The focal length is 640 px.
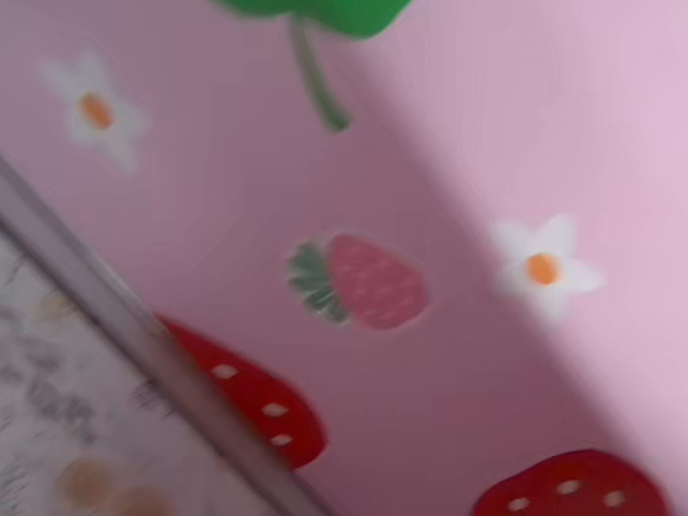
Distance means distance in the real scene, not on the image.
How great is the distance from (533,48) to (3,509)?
0.36 m

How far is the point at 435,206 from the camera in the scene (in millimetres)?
337

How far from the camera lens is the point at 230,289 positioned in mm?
446

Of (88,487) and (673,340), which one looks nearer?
(673,340)

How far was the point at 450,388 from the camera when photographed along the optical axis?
15.72 inches

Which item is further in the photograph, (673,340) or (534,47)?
(673,340)

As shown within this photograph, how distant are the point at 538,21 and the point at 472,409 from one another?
0.22 m

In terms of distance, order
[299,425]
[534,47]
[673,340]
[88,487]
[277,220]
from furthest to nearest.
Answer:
1. [299,425]
2. [88,487]
3. [277,220]
4. [673,340]
5. [534,47]

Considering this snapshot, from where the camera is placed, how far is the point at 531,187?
11.94 inches

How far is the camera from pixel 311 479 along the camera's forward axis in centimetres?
52.6

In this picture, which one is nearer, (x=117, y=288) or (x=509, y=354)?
(x=509, y=354)

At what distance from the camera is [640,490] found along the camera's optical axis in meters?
0.37

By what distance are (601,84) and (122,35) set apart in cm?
23.7

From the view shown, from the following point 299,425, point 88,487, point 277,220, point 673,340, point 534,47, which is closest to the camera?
point 534,47

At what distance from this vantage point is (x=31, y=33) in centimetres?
40.7

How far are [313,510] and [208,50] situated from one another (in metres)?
0.33

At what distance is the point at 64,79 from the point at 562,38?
271mm

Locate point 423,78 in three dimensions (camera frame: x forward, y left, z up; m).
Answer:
(0.305, -0.039, 0.074)

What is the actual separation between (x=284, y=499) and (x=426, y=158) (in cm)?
30.2

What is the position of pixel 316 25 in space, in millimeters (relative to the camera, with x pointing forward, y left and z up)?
(320, 6, 94)

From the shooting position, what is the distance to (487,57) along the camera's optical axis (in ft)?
0.93

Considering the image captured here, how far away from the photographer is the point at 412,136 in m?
0.32

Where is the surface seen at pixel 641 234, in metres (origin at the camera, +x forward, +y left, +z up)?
(0.284, -0.140, 0.013)
